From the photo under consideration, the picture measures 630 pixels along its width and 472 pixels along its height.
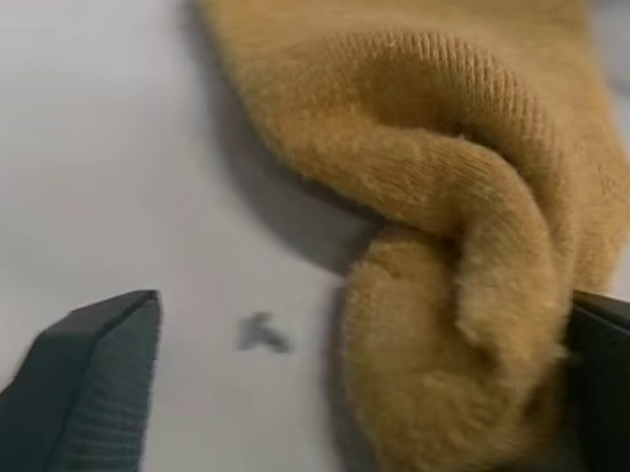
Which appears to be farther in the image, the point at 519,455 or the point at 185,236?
the point at 185,236

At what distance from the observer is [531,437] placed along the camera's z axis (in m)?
0.087

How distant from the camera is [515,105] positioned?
0.101 m

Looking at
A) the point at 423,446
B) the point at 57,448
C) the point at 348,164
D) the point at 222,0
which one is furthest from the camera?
the point at 222,0

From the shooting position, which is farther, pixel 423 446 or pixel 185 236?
pixel 185 236

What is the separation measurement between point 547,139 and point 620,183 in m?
0.019

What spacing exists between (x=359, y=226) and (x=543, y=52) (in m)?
0.053

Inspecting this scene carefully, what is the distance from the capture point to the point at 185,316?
107 millimetres

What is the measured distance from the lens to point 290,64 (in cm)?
12.2

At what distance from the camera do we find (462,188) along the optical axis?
0.097 metres

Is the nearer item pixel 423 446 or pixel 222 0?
pixel 423 446

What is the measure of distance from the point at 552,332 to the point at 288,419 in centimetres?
3.7

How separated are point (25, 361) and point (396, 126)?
0.220ft

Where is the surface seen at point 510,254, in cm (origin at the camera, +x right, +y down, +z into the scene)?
(2.4, 0.2, 8.8)

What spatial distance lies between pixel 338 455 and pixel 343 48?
0.213 ft

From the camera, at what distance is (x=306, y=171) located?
0.381ft

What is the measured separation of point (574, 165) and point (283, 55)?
5.4cm

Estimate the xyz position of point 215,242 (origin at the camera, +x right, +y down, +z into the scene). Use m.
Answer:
(-0.017, 0.001, 0.118)

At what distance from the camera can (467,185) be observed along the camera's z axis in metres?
0.096

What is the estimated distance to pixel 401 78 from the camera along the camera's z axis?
0.365 ft

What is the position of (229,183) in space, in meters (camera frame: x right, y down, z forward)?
(-0.016, -0.009, 0.128)

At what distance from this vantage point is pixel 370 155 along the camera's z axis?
108 mm

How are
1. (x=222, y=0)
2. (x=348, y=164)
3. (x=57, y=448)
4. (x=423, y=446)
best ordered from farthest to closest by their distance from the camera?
(x=222, y=0)
(x=348, y=164)
(x=423, y=446)
(x=57, y=448)
